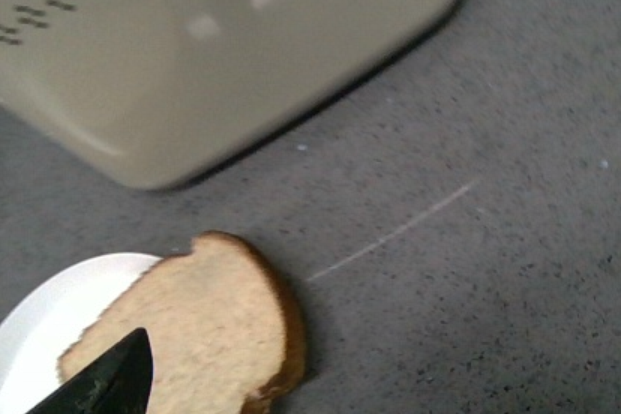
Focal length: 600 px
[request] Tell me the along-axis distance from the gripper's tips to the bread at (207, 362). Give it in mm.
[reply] 127 millimeters
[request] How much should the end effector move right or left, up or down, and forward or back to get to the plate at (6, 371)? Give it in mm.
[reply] 198 millimeters to the left, 182 millimeters down, 174 millimeters forward
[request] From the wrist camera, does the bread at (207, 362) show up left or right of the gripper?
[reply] Left
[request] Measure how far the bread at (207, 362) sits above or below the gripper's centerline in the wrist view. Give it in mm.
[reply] 128 millimeters down
